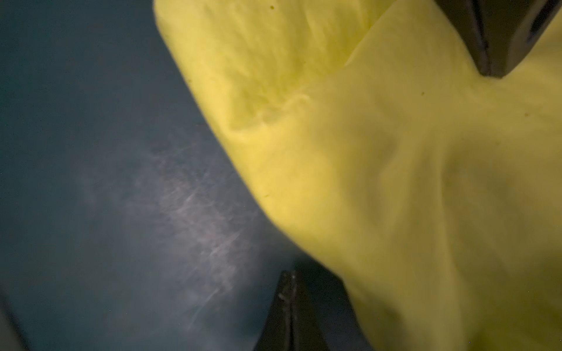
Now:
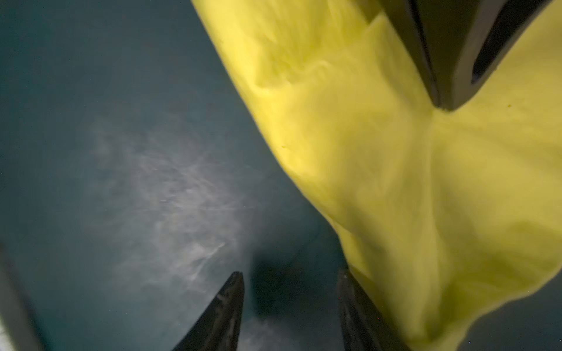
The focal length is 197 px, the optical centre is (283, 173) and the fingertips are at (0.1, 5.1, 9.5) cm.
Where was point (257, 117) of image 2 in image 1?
[236, 163]
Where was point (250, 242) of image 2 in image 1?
[246, 286]
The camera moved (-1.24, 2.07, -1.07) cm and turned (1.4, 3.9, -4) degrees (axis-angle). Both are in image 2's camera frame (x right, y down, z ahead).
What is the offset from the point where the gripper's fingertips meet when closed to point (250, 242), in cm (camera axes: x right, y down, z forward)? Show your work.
In image 1: (246, 286)
Lens distortion: small
Without the rotation = (246, 286) rotated by (-1.4, -3.9, 4) degrees = (223, 291)
Shift in y = 291 - 242 = 49 px
Pixels from centre = 291 - 173 = 118 px
Depth = (focal length · move down - pixels from centre · move ahead) / shift = (197 · 2.07 - 118 · (-1.07)) / 49 = (407.79 - (-126.26)) / 49 = 534.05 / 49 = 10.9 cm
Right of the camera ≈ -1.8 cm
Down from the camera ≈ 3.6 cm
Offset = (right, down, depth) - fingertips = (-1.8, 3.6, 10.9) - (0.1, 5.1, 9.5) = (-1.9, -1.5, 1.4) cm
Between the fingers? no
